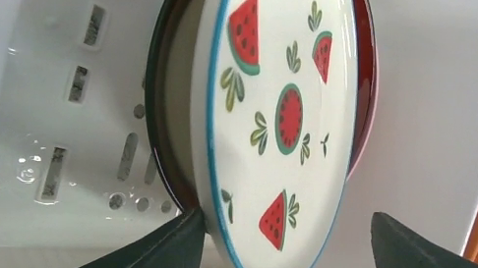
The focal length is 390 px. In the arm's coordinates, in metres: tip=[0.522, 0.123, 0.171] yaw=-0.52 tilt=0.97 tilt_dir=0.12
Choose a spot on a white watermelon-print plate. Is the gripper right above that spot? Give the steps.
White watermelon-print plate: at (274, 80)
Spot straight below the gripper: (174, 172)
Error right in the image ~ 0.040 m
Error up in the image ~ 0.046 m
Image right, in the arm's axes = (cos(yaw), sin(yaw)) = (cos(-0.52), sin(-0.52)) = (0.868, -0.497)
Image up, in the arm's axes = (-sin(yaw), cos(yaw)) = (0.497, 0.868)
Move = error right * image right + error up * image up = 0.040 * (0.868, -0.497) + 0.046 * (0.497, 0.868) = (0.058, 0.020) m
Goal = tip + move = (0.522, 0.123) + (0.058, 0.020) = (0.580, 0.143) m
Distance to move = sqrt(0.058**2 + 0.020**2) = 0.061 m
Lined up (within 0.02 m)? 0.061 >= 0.02, so no
